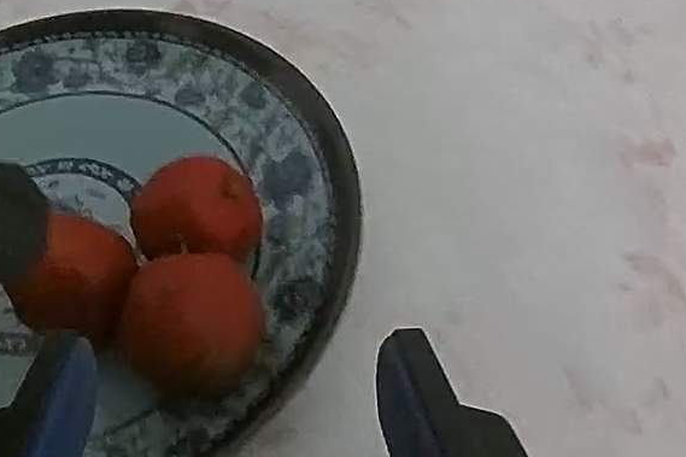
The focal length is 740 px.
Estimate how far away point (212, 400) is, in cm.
16.1
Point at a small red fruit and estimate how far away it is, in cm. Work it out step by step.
Position in the image: (201, 204)
Endpoints: (131, 205), (260, 209)
Size in pixels = √((260 - 131)² + (209 - 205)²) = 129 px
Actual size ≈ 3.1 cm
Depth = focal length × actual size / size in pixels = 740 × 3.1 / 129 = 17.8 cm
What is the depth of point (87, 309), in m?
0.166
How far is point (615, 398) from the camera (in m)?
0.156
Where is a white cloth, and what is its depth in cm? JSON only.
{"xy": [676, 74], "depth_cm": 22.3}
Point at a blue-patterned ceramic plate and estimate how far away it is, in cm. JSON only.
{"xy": [88, 101], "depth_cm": 24.2}
